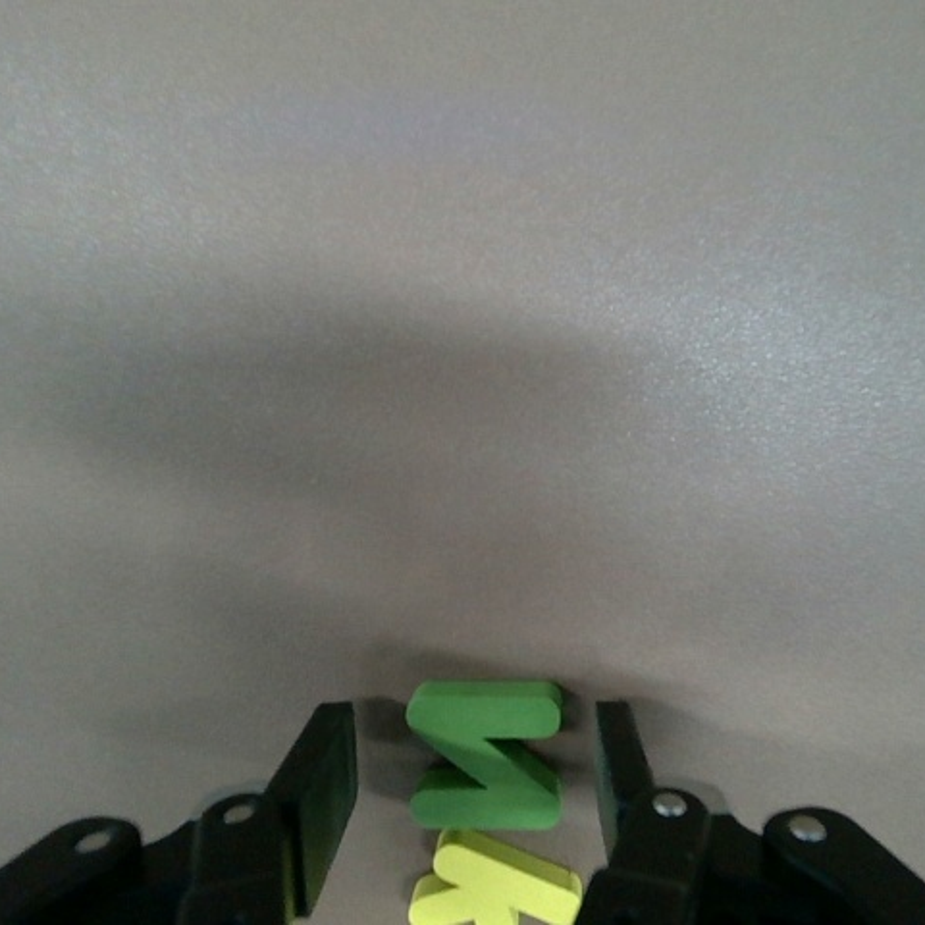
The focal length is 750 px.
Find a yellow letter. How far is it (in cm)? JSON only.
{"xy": [490, 883], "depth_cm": 15.6}
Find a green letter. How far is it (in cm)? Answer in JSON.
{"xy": [486, 752], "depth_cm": 15.3}
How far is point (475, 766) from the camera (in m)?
0.153
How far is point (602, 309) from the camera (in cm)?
14.8
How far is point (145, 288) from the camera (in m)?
0.149
